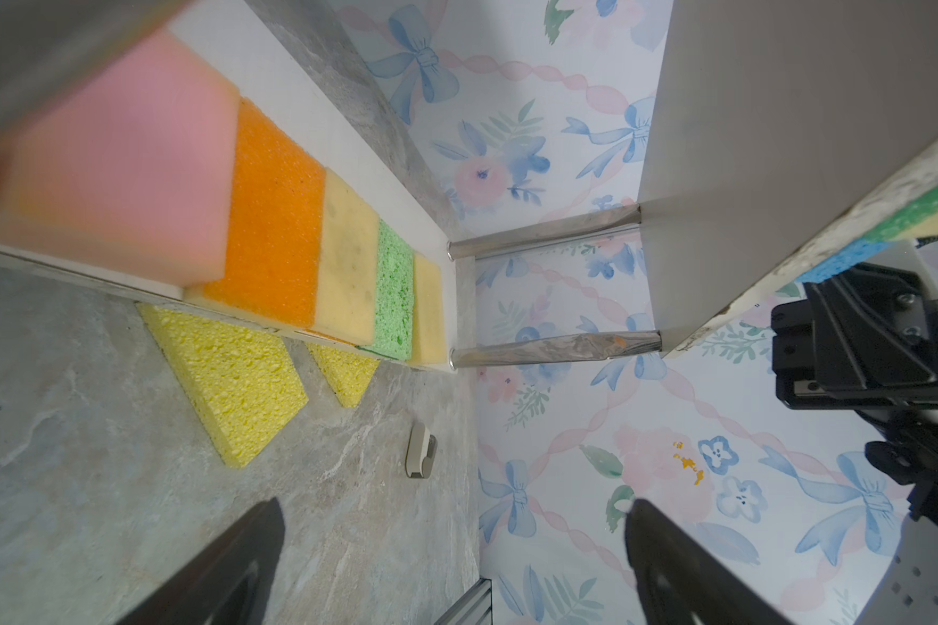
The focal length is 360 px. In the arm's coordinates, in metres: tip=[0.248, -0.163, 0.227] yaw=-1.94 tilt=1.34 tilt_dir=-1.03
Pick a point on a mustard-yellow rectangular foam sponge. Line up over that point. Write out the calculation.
Mustard-yellow rectangular foam sponge: at (350, 247)
Going straight down, the gripper lands at: (27, 498)
Error right in the image: about 0.093 m
Error up in the image: about 0.164 m
Image right, in the arm's axes = (cos(yaw), sin(yaw)) = (cos(-1.94), sin(-1.94)) = (-0.361, -0.933)
Image up, in the arm's axes = (-sin(yaw), cos(yaw)) = (0.933, -0.361)
Move = error right * image right + error up * image up = 0.093 * (-0.361, -0.933) + 0.164 * (0.933, -0.361) = (0.119, -0.146) m
Goal = tip + move = (0.248, -0.163) + (0.119, -0.146) = (0.367, -0.309) m
Length of the move = sqrt(0.119^2 + (-0.146)^2) = 0.188 m
Lined up to begin with (within 0.02 m)? 0.188 >= 0.02, so no
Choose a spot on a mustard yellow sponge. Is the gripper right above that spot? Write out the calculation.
Mustard yellow sponge: at (350, 368)
Going straight down, the gripper lands at: (27, 498)
Error right in the image: about 0.201 m
Error up in the image: about 0.106 m
Image right, in the arm's axes = (cos(yaw), sin(yaw)) = (cos(-1.94), sin(-1.94)) = (-0.361, -0.933)
Image up, in the arm's axes = (-sin(yaw), cos(yaw)) = (0.933, -0.361)
Move = error right * image right + error up * image up = 0.201 * (-0.361, -0.933) + 0.106 * (0.933, -0.361) = (0.026, -0.226) m
Goal = tip + move = (0.248, -0.163) + (0.026, -0.226) = (0.274, -0.389) m
Length of the move = sqrt(0.026^2 + (-0.226)^2) = 0.227 m
Lined up (within 0.02 m)? 0.227 >= 0.02, so no
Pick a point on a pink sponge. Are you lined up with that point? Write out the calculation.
Pink sponge: at (105, 189)
Going straight down, the gripper lands at: (27, 498)
Error right in the image: about -0.051 m (as if seen from straight overhead; perspective puts the point's pixel right of the landing spot)
Error up in the image: about 0.099 m
Image right, in the arm's axes = (cos(yaw), sin(yaw)) = (cos(-1.94), sin(-1.94)) = (-0.361, -0.933)
Image up, in the arm's axes = (-sin(yaw), cos(yaw)) = (0.933, -0.361)
Move = error right * image right + error up * image up = -0.051 * (-0.361, -0.933) + 0.099 * (0.933, -0.361) = (0.111, 0.012) m
Goal = tip + move = (0.248, -0.163) + (0.111, 0.012) = (0.359, -0.151) m
Length of the move = sqrt(0.111^2 + 0.012^2) = 0.112 m
Lined up (within 0.02 m)? 0.112 >= 0.02, so no
